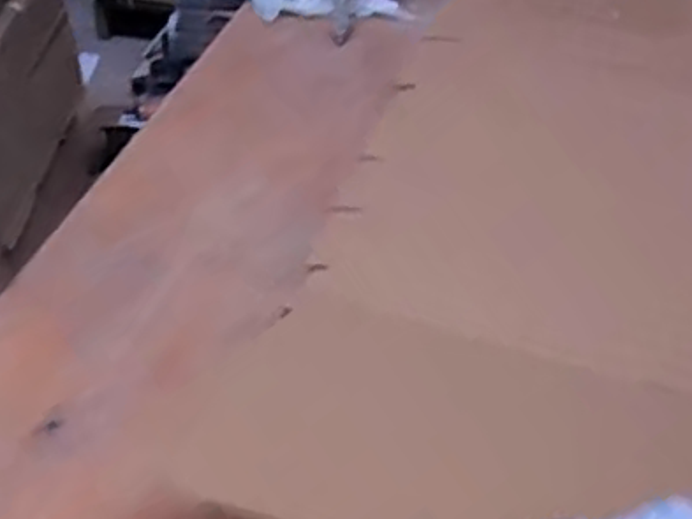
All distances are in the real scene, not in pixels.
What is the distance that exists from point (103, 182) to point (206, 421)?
37.0 cm

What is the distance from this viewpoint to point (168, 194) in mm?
1111

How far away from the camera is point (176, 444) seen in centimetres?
86.8

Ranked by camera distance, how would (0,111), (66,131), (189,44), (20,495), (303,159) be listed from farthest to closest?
(189,44) > (66,131) > (0,111) > (303,159) > (20,495)

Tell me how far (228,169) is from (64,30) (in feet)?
2.724

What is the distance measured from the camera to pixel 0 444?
33.58 inches

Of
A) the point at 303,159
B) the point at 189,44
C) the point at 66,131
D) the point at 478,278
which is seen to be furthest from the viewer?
the point at 189,44

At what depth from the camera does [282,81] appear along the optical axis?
4.258ft

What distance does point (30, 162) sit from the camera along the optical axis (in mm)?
1696

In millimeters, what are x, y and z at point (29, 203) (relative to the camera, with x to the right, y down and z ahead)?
(-543, -96, 1680)

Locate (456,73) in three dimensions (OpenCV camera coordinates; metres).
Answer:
(0.138, -0.233, 1.250)

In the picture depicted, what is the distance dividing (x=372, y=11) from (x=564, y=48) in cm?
29.1

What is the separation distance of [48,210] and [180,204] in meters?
0.755

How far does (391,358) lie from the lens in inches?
36.74

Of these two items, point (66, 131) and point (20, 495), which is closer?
point (20, 495)

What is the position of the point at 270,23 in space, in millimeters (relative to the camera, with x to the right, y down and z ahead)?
(-110, -340, 1435)

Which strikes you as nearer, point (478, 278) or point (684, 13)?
point (478, 278)

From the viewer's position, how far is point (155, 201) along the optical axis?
43.37 inches

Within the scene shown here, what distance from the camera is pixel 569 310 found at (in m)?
0.928

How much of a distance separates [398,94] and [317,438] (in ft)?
1.665

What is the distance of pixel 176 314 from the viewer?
987mm

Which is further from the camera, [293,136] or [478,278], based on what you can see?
[293,136]

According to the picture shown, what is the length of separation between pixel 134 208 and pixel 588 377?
0.518 meters
